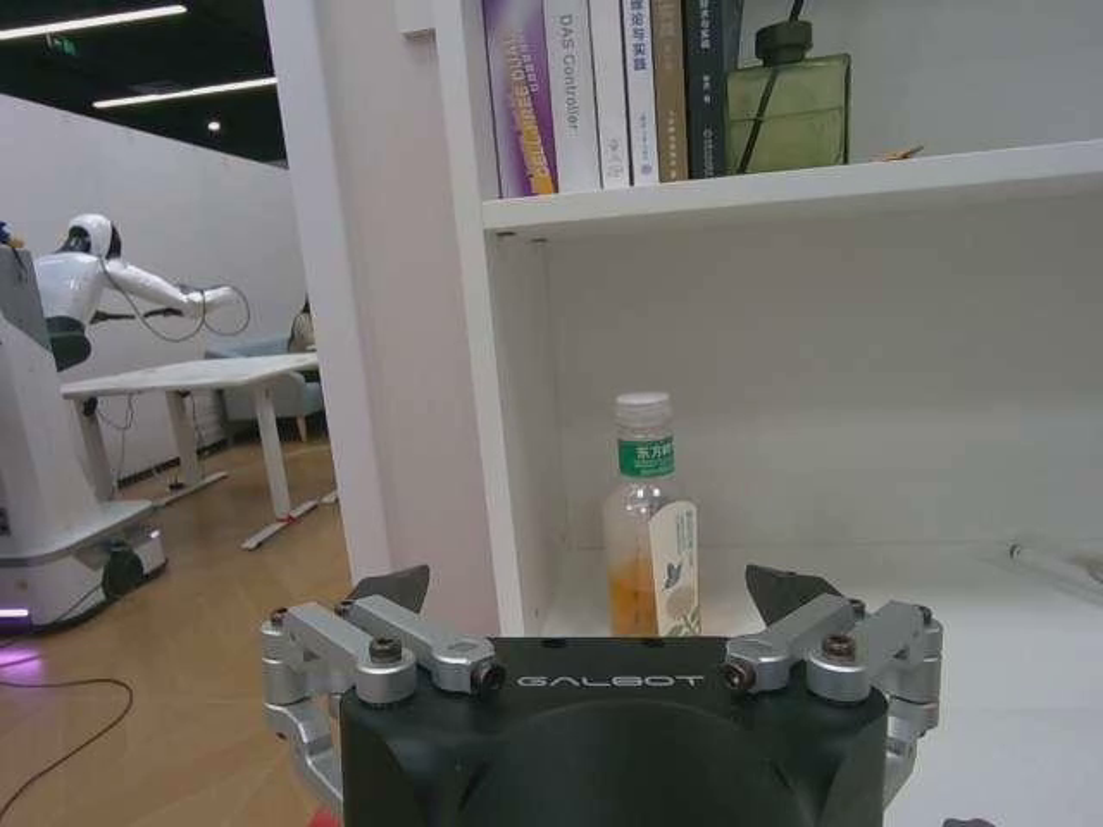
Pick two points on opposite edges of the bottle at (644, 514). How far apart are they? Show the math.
True size: about 6.7 cm
Opposite edges: (603, 516), (694, 512)
Size in pixels = sqrt((694 - 603)^2 + (516 - 512)^2) = 91 px
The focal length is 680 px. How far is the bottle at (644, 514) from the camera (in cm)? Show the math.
Distance = focal length * true size / size in pixels = 680 * 6.7 / 91 = 50.1 cm
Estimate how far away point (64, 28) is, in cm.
574.5
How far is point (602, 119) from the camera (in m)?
0.467
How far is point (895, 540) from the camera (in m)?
0.682
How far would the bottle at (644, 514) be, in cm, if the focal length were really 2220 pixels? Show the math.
Distance = focal length * true size / size in pixels = 2220 * 6.7 / 91 = 163.5 cm
